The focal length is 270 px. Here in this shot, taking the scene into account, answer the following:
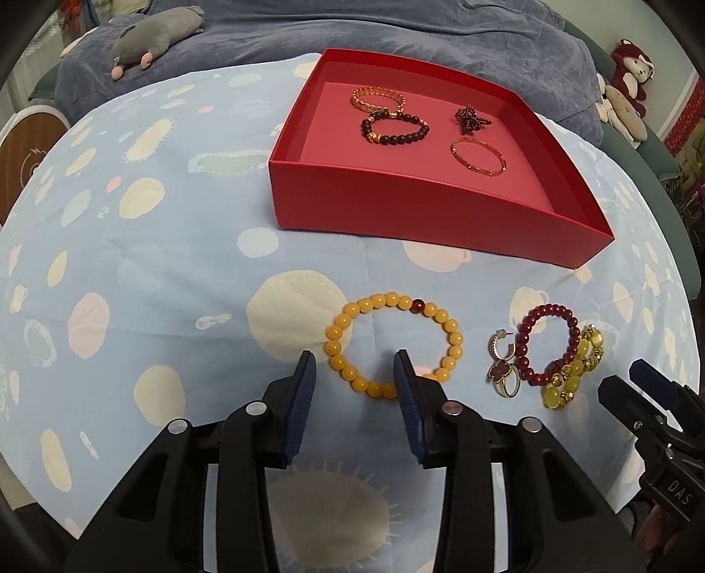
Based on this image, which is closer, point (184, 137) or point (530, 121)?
point (184, 137)

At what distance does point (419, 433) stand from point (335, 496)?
0.216 feet

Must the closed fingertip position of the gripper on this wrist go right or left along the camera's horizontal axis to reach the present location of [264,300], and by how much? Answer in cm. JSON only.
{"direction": "left", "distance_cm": 4.6}

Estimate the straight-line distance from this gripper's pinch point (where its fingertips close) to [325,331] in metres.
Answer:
0.019

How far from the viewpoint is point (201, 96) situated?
0.772 feet

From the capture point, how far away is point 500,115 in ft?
0.881

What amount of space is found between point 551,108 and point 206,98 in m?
1.085

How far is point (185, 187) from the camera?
165mm

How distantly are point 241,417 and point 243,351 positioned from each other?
0.188 feet

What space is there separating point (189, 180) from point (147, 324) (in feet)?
0.372

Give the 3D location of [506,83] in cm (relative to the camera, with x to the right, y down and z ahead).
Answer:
(51.1, -67.4, 60.1)

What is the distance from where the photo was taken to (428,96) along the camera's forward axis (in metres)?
0.266

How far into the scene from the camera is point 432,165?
20.1cm

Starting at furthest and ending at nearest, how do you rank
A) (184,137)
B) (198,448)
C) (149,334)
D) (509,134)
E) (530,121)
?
(509,134) → (530,121) → (184,137) → (149,334) → (198,448)

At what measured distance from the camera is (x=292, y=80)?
0.850 feet

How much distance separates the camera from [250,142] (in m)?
0.192

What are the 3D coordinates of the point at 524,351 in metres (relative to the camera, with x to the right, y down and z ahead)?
(0.100, 0.038, 0.133)

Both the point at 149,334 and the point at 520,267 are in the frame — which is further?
the point at 520,267

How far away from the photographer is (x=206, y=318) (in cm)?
12.7

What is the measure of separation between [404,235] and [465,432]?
0.116 meters

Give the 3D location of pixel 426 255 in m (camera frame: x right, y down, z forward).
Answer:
(0.044, -0.018, 0.159)

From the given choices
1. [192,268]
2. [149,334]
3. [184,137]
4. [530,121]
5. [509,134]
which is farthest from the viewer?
[509,134]

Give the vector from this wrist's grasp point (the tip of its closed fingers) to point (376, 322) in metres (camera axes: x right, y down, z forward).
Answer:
(0.012, -0.016, 0.007)

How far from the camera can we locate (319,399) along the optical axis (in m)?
0.118

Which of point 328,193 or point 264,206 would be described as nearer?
point 328,193

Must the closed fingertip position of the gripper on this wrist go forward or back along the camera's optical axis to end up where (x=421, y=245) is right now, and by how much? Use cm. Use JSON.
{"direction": "forward", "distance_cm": 3.1}

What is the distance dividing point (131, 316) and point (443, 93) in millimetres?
378
